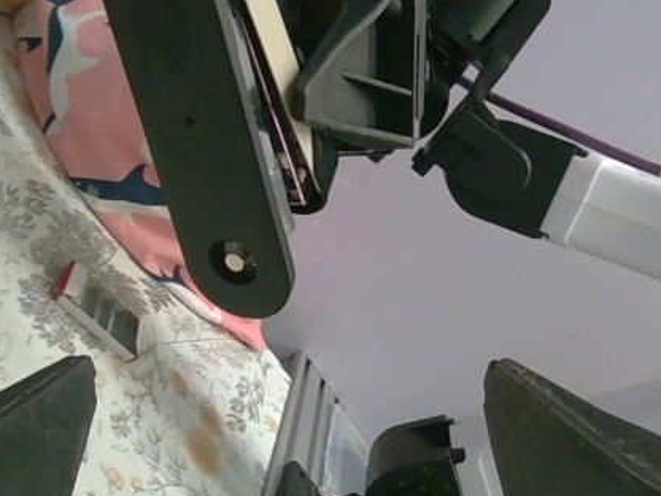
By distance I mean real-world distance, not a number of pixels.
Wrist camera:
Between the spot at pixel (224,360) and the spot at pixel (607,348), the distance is 44.0 centimeters.
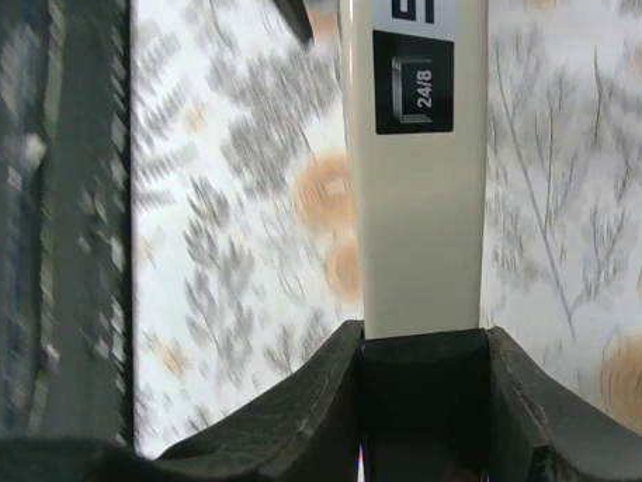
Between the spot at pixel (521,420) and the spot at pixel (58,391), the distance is 28.6 centimeters.
